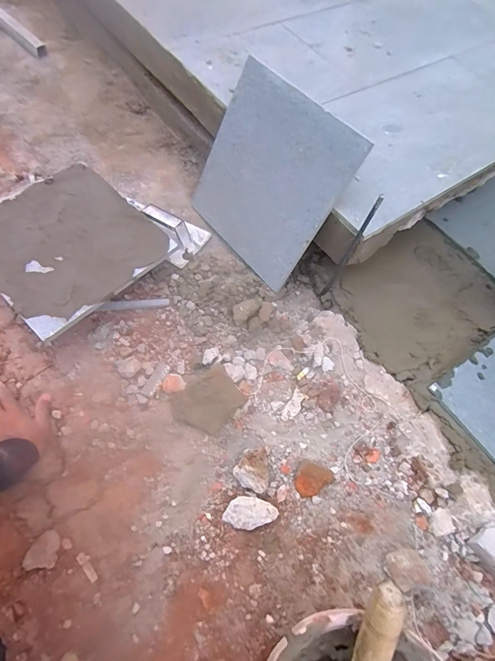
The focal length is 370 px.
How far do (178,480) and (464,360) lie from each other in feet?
1.778

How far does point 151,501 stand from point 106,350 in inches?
10.87

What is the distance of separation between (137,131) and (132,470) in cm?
80.8

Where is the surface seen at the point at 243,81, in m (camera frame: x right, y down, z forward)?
(-0.007, -0.451, 0.667)

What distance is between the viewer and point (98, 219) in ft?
2.340

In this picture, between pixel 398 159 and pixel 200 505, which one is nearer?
pixel 200 505

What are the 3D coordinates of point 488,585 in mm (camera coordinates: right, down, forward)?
(356, 376, 544)

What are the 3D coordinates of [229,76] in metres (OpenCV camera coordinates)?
(-0.037, -0.524, 0.761)

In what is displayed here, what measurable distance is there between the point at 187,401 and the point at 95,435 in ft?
0.528

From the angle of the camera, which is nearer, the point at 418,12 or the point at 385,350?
the point at 385,350

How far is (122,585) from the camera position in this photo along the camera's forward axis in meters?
0.511

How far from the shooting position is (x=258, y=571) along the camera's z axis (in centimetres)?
53.0

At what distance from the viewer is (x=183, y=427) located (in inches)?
24.53

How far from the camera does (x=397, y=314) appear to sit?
713 mm

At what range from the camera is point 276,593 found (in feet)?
1.694

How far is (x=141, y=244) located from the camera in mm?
686

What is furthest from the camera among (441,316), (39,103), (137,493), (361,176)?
(39,103)

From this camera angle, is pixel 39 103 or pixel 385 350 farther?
pixel 39 103

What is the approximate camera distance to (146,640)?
1.598 ft

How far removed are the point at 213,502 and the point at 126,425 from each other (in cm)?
19.2

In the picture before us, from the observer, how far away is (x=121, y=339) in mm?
689

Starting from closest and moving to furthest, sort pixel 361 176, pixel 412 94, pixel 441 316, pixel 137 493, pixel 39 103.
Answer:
pixel 137 493
pixel 361 176
pixel 441 316
pixel 412 94
pixel 39 103

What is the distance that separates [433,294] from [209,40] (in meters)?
0.717
